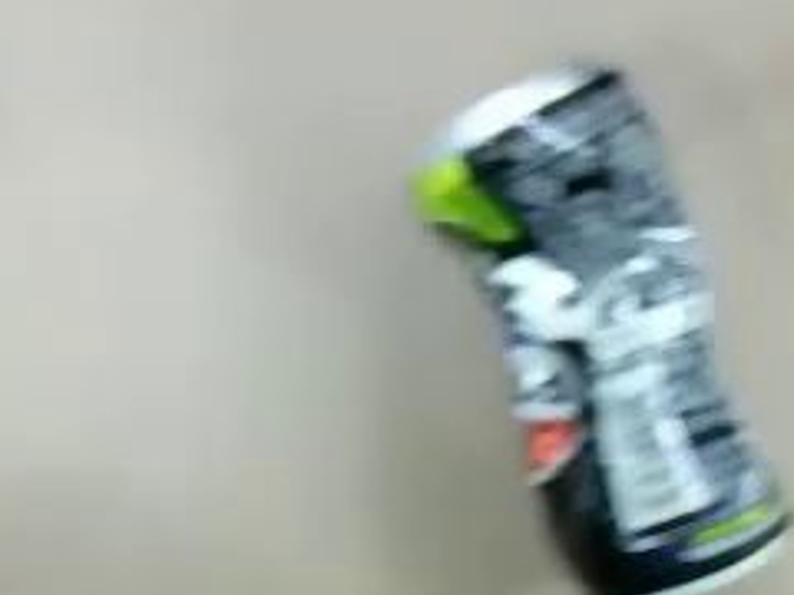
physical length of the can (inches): 4
